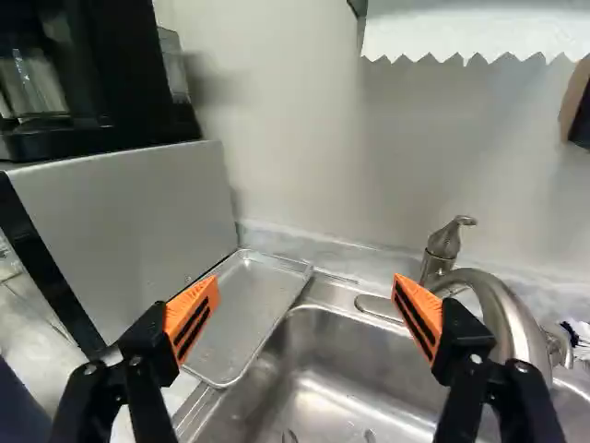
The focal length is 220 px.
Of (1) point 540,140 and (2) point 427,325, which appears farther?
(1) point 540,140

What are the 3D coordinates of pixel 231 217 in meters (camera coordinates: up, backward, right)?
(0.035, -0.582, -0.191)

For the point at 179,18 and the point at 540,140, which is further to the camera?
the point at 179,18

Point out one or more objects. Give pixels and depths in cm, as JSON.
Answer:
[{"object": "shallow rectangular silver metal tray", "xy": [253, 299], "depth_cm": 49.8}]

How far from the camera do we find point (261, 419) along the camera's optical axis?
1.383 ft

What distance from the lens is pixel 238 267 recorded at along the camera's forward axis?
1.970ft

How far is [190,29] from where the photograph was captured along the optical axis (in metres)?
0.485

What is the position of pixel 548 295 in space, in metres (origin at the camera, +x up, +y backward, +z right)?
(-0.123, -0.401, 0.465)

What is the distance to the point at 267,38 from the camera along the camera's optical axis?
0.435m

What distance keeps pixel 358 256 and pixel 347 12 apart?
0.472 meters

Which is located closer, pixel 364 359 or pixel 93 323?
pixel 93 323

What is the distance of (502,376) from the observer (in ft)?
0.329

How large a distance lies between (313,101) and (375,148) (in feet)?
0.524

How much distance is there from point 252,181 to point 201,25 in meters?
0.354

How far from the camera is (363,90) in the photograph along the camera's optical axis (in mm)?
409

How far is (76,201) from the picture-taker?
0.284m

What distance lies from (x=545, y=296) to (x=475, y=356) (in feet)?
1.602

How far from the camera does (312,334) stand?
0.494m
